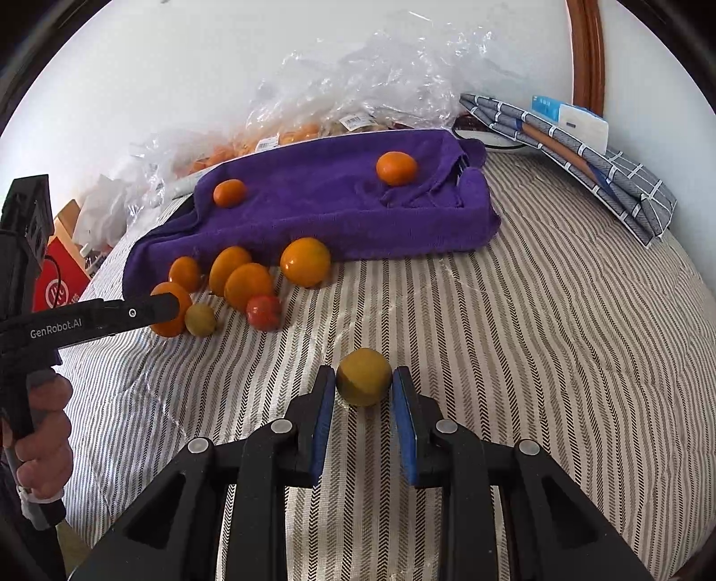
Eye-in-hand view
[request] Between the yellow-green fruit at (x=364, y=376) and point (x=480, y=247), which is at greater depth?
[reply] point (x=480, y=247)
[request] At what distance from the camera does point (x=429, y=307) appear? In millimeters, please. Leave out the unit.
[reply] 164
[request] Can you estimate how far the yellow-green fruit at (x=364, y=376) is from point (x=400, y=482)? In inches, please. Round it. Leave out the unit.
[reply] 2
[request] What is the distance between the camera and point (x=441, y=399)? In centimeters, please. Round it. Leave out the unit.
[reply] 13
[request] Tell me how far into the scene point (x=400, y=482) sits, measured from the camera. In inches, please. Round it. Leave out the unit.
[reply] 4
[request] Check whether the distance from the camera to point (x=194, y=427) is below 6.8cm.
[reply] no
